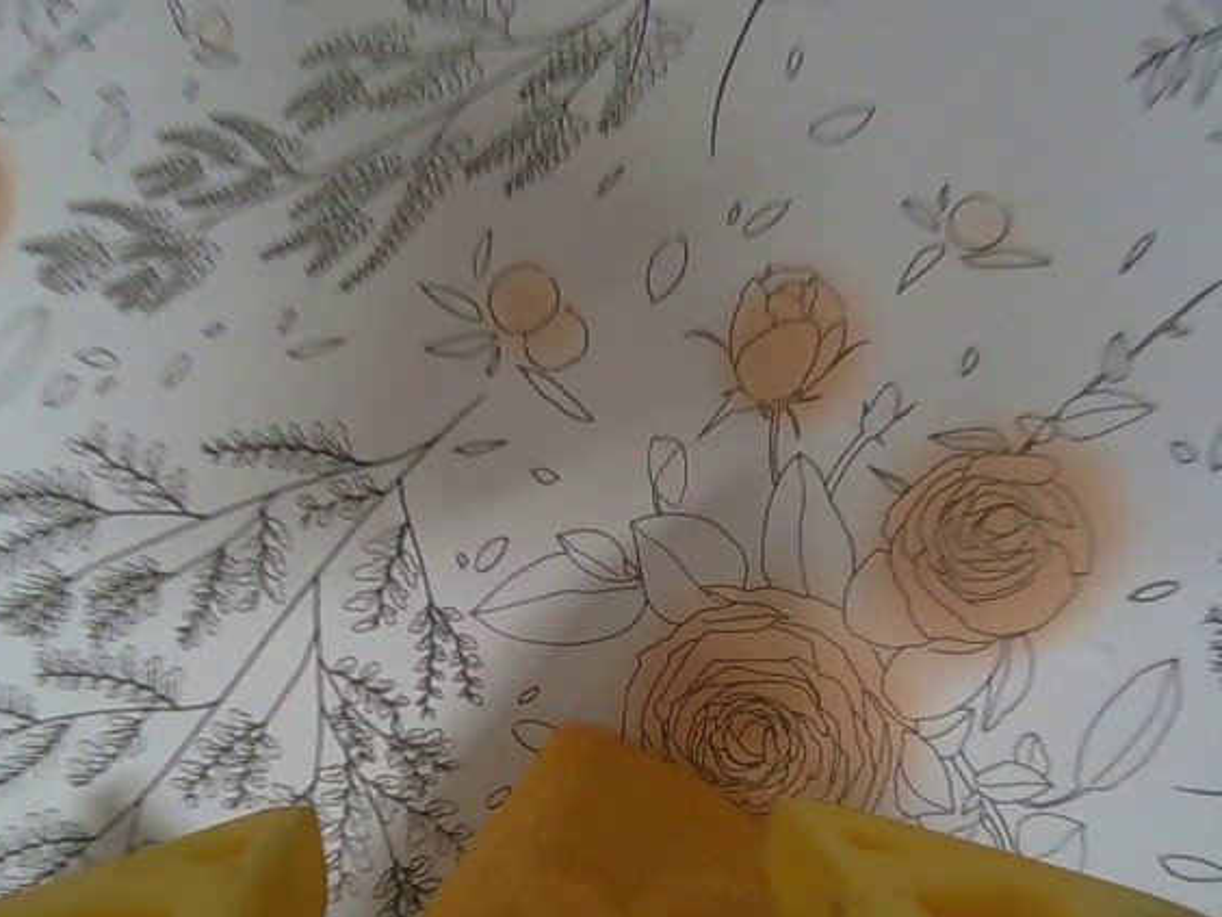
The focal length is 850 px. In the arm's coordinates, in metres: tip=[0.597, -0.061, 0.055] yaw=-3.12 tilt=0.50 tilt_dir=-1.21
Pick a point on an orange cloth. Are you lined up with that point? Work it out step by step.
Orange cloth: at (603, 915)
Going straight down, the gripper lands at: (561, 809)
Offset right in the image ≈ 0.006 m
Offset up in the image ≈ -0.009 m
Image right, in the arm's axes = (cos(yaw), sin(yaw)) = (cos(-3.12), sin(-3.12)) = (-1.000, -0.022)
Image up, in the arm's axes = (-sin(yaw), cos(yaw)) = (0.022, -1.000)
Move = offset right * image right + offset up * image up = 0.006 * (-1.000, -0.022) + (-0.009) * (0.022, -1.000) = (-0.006, 0.009) m
New position = tip + move = (0.597, -0.061) + (-0.006, 0.009) = (0.591, -0.052) m
Distance to move = sqrt((-0.006)^2 + 0.009^2) = 0.011 m
Lined up (within 0.02 m)? 0.011 < 0.02, so yes
